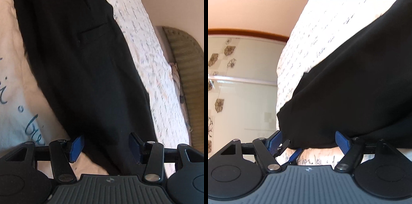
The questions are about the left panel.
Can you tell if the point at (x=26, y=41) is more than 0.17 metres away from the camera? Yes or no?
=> no
